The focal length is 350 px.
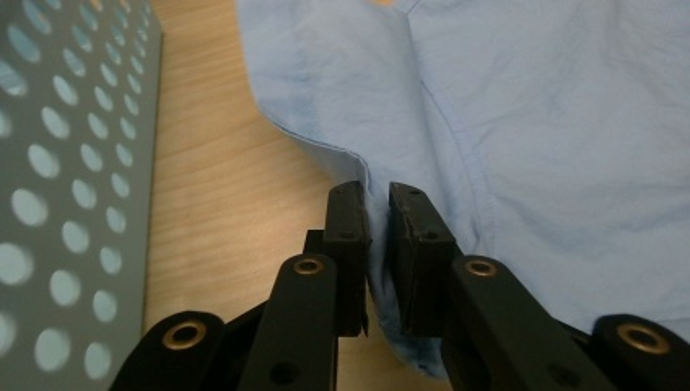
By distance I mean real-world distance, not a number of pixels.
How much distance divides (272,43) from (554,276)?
5.28 inches

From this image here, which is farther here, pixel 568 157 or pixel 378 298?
pixel 568 157

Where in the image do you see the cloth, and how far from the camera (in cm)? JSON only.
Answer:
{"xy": [528, 123], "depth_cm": 12.4}

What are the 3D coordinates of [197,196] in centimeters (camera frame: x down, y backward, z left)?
(0.0, -14.9, 6.2)

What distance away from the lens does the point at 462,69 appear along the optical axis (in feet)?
0.497

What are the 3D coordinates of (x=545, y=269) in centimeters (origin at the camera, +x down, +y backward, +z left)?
(2.0, -9.4, -5.3)

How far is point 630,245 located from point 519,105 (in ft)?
0.201

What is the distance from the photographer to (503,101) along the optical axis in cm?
13.4

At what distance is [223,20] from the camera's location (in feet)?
0.738

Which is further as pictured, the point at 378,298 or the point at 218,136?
the point at 218,136

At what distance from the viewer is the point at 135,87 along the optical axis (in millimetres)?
162

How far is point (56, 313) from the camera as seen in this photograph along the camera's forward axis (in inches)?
3.39

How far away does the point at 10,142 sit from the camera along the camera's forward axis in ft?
0.283

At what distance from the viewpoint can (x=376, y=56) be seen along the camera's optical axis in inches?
5.36

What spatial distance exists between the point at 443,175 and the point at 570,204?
3.6cm

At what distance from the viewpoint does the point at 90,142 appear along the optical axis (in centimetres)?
11.7

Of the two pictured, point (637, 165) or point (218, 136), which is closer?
point (637, 165)

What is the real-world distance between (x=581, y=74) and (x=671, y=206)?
6.6 cm
